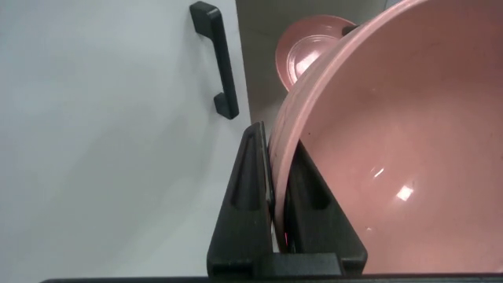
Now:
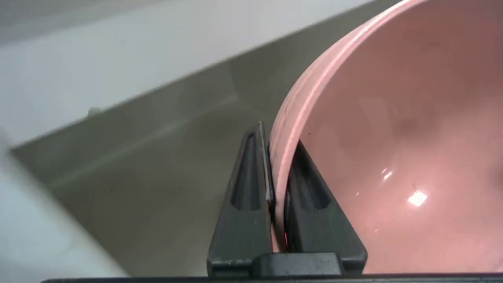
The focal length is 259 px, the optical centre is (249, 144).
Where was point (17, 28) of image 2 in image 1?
out of view
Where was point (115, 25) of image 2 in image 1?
out of view
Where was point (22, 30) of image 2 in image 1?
out of view
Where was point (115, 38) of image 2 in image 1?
out of view
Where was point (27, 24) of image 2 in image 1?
out of view
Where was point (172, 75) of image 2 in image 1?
out of view
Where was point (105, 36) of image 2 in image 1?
out of view
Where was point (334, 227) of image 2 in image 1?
on the gripper
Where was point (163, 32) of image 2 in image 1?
out of view
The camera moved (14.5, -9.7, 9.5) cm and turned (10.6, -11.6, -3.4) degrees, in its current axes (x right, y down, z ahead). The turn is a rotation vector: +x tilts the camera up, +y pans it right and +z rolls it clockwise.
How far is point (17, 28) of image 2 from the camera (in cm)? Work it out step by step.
Match in image 1: out of view, so can't triangulate
Depth by eye ≈ 10.2 cm
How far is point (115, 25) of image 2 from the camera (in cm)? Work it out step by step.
Match in image 1: out of view, so can't triangulate
Depth by eye ≈ 12.1 cm
